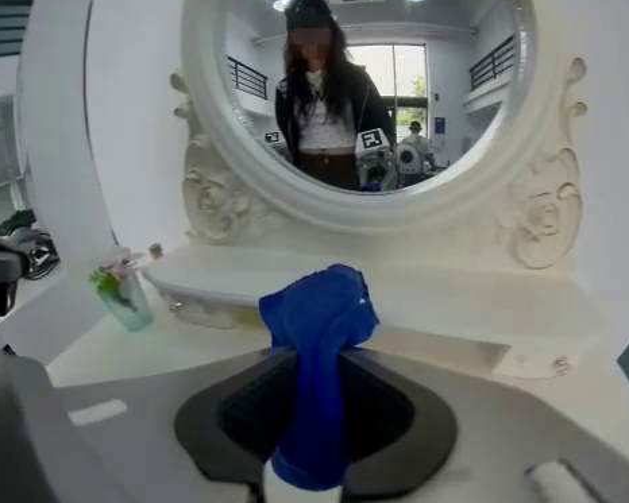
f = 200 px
Of the cloth at (323, 314) and the surface at (481, 250), the one farther from the camera is the surface at (481, 250).
Between the surface at (459, 316) and the surface at (213, 178), the nearer to the camera turns out to be the surface at (459, 316).
The surface at (451, 343) lies at roughly twenty-five centimetres from the camera.
In this image, the depth of the surface at (474, 233) is roughly twenty-three centimetres.
Straight-line distance, the cloth at (323, 314) to the surface at (190, 122): thirty-six centimetres.
Of the surface at (190, 122) and the surface at (462, 335), the camera is closer to the surface at (462, 335).
The distance separating the surface at (481, 250) and the surface at (213, 178) is roughly forty-two centimetres.
